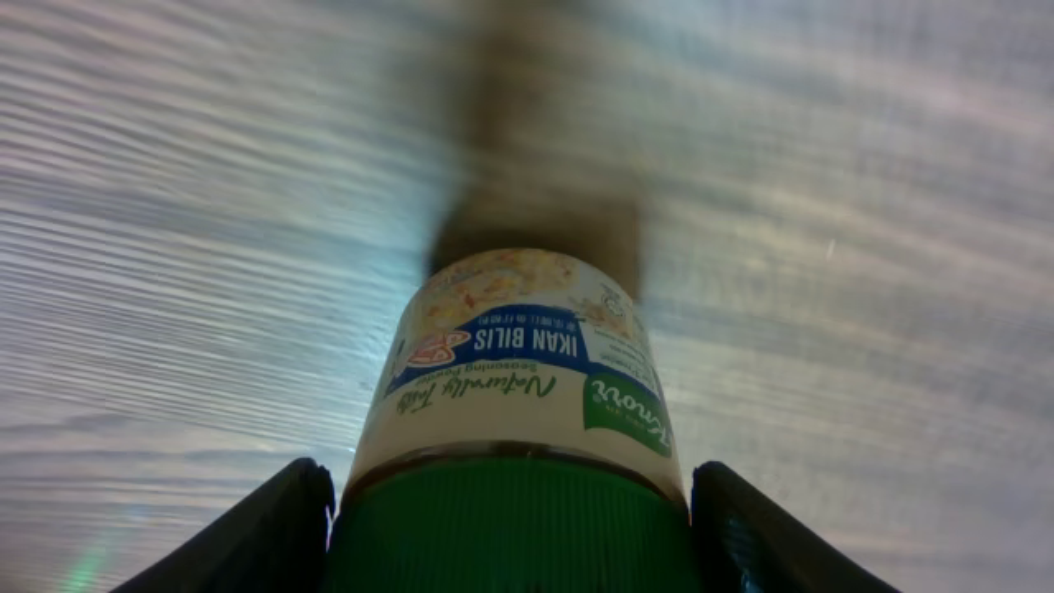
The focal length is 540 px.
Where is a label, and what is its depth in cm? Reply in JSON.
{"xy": [521, 364], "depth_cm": 9.0}
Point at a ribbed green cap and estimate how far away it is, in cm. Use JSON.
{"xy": [491, 524], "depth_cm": 6.8}
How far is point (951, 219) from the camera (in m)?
0.135
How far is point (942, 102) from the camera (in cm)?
11.9
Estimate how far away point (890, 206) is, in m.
0.133
